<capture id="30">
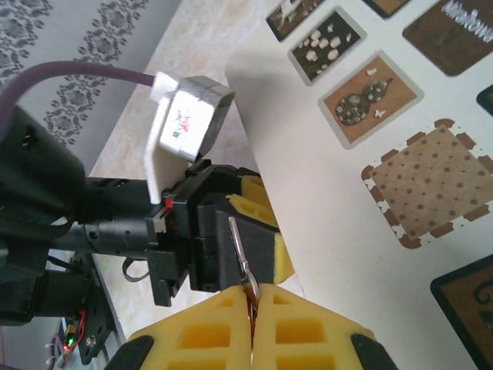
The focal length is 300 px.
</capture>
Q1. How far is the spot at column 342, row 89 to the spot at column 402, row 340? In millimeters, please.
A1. 115 mm.

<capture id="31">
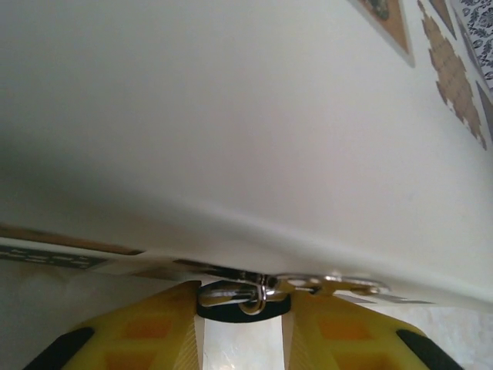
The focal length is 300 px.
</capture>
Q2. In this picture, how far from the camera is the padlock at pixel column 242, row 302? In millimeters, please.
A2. 77 mm.

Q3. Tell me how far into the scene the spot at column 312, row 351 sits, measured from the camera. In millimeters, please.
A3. 58 mm.

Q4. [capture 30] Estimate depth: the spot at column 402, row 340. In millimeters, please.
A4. 102 mm.

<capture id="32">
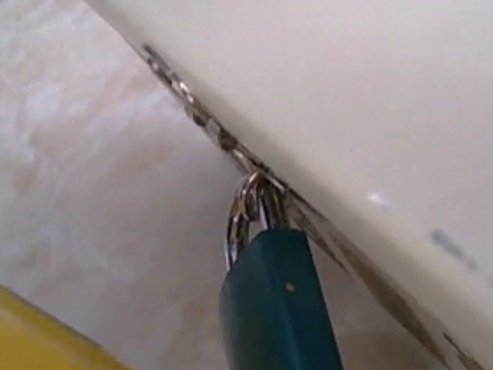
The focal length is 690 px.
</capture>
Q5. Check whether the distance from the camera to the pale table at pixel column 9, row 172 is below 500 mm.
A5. Yes.

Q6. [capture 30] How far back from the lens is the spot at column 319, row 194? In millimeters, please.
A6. 145 mm.

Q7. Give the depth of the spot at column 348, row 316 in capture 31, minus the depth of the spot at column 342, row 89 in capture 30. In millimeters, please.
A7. -83 mm.

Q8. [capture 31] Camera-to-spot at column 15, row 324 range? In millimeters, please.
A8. 80 mm.

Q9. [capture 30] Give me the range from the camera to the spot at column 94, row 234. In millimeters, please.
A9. 203 mm.

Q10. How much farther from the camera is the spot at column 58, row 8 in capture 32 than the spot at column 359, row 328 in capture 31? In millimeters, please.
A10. 401 mm.

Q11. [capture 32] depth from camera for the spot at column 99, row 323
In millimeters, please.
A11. 202 mm.

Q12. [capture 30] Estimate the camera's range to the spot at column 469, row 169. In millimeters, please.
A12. 105 mm.

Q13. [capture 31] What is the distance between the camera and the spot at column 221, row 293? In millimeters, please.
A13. 76 mm.

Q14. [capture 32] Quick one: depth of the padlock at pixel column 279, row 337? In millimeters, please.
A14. 87 mm.

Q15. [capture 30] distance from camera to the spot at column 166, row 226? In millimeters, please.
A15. 170 mm.

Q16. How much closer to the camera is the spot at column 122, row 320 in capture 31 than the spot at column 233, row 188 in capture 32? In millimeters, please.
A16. 144 mm.

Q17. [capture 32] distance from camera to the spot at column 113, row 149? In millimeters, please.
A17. 278 mm.

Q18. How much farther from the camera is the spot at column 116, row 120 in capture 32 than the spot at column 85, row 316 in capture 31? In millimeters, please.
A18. 204 mm.

